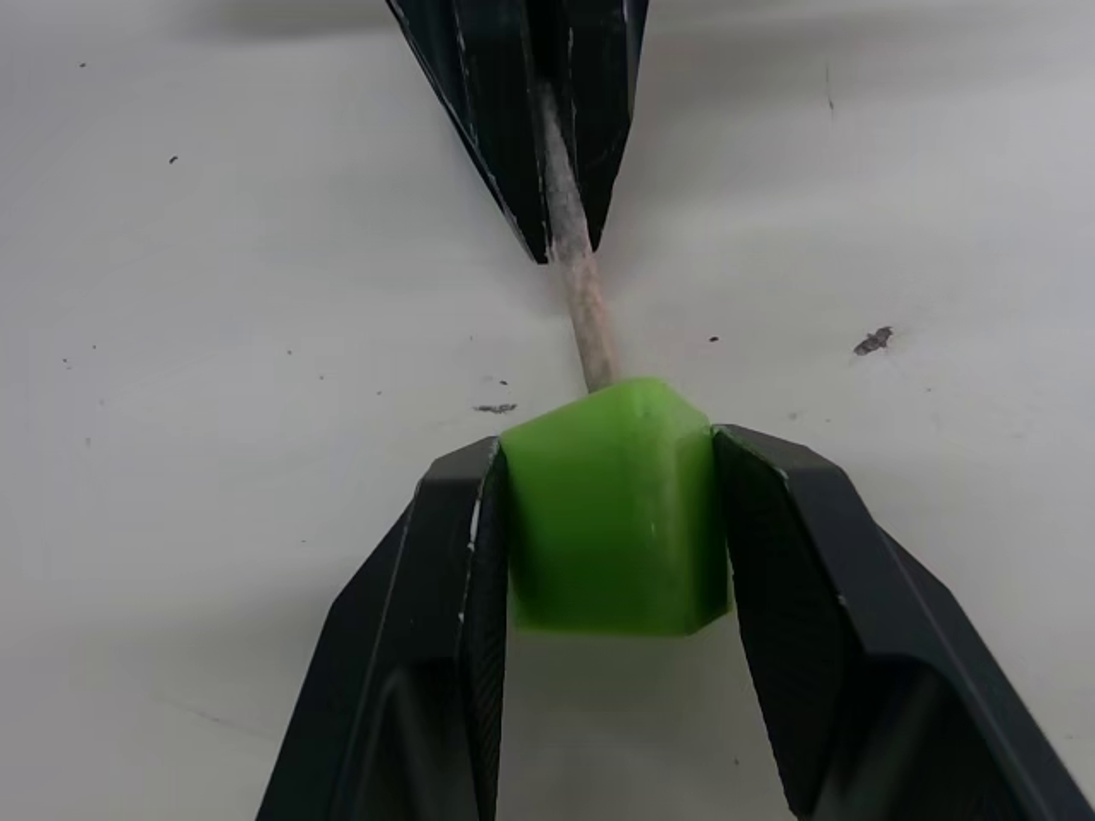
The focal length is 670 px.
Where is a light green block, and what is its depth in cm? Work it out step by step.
Pixel: (613, 505)
Edges: (606, 389), (624, 635)
Apparent size = √((624 − 606)² + (635 − 389)²) = 247 px
Physical size ≈ 3.0 cm
Depth = focal length × physical size ÷ apparent size = 670 × 3.0 ÷ 247 = 8.1 cm
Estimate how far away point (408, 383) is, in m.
0.11
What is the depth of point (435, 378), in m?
0.11
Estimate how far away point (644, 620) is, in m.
0.08
